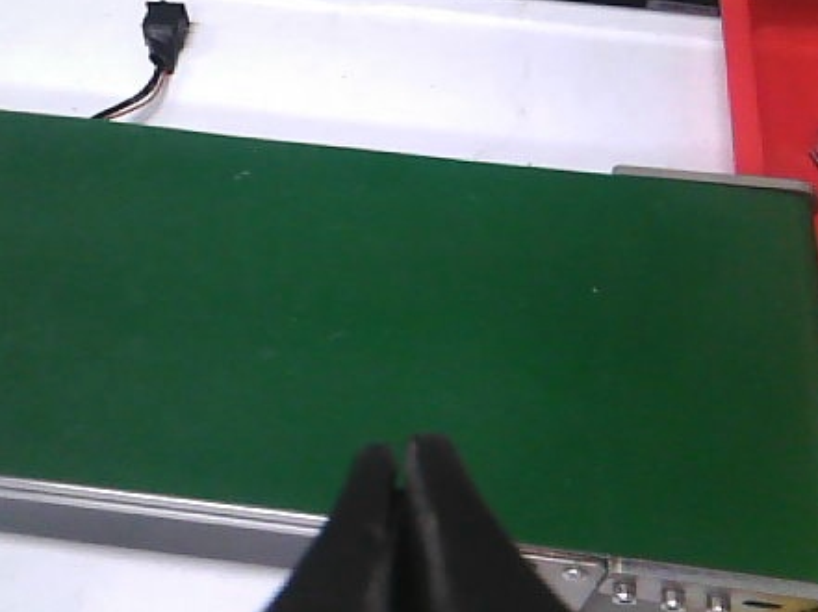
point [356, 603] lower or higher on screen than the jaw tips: lower
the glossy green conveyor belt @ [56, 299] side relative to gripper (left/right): left
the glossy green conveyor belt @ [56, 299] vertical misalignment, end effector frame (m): 0.055 down
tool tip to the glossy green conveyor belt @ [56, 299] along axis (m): 0.202
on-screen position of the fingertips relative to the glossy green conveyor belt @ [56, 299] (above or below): below
